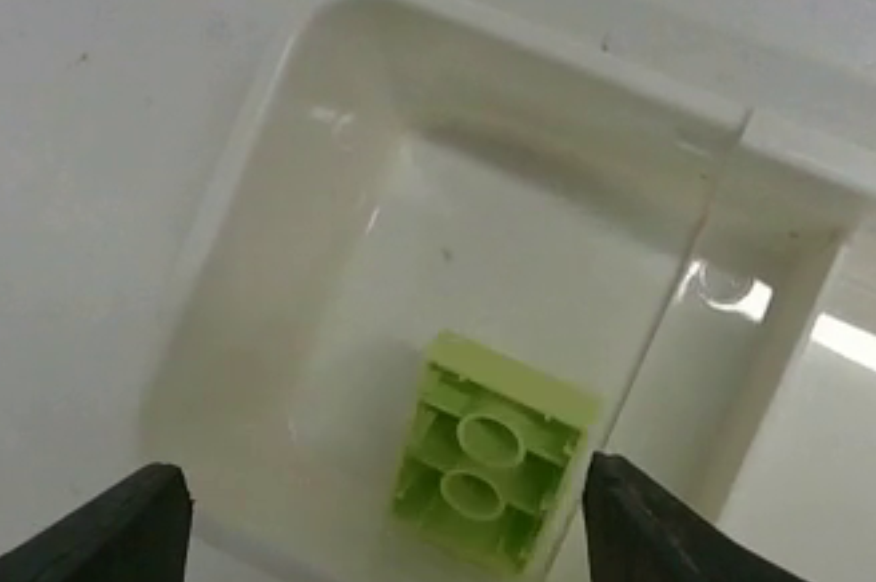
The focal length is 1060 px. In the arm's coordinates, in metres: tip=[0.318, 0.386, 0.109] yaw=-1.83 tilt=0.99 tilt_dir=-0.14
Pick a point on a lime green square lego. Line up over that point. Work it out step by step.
Lime green square lego: pixel (498, 433)
Spot straight below the gripper: (442, 477)
Offset right in the picture ≈ 0.010 m
Offset up in the picture ≈ 0.008 m
Picture right, in the arm's axes = (cos(yaw), sin(yaw)) = (cos(-1.83), sin(-1.83)) = (-0.256, -0.967)
Picture up, in the arm's axes = (-sin(yaw), cos(yaw)) = (0.967, -0.256)
Move = offset right * picture right + offset up * picture up = 0.010 * (-0.256, -0.967) + 0.008 * (0.967, -0.256) = (0.005, -0.012) m
New position = tip + move = (0.318, 0.386) + (0.005, -0.012) = (0.323, 0.374) m
Distance to move = sqrt(0.005^2 + (-0.012)^2) = 0.013 m
Lined up before the move (within 0.02 m)? 0.013 < 0.02, so yes
